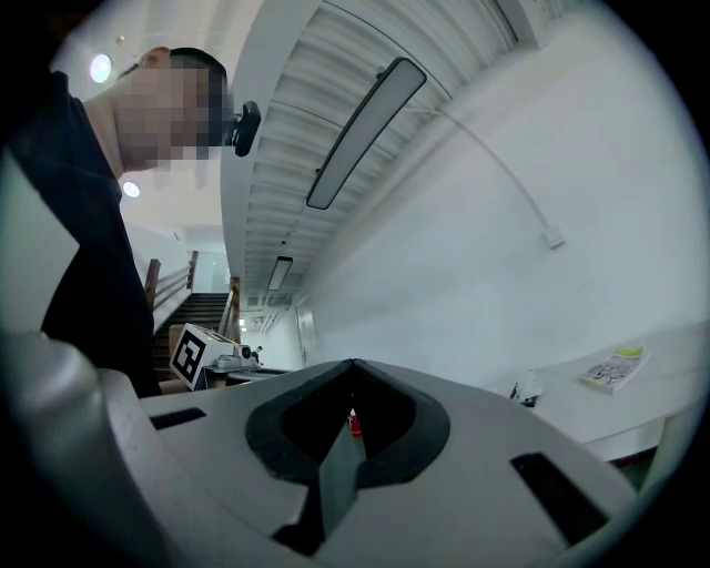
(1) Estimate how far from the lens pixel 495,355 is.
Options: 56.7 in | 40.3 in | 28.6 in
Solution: 28.6 in
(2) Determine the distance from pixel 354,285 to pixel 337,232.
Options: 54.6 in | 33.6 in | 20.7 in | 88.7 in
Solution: 33.6 in
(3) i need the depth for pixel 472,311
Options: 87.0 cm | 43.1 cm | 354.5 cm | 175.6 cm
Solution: 87.0 cm
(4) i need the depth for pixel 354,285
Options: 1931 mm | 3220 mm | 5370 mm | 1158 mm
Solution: 1931 mm
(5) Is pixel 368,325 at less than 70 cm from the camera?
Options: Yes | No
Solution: No
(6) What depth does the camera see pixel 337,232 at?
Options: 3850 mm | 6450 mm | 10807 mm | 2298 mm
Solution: 2298 mm
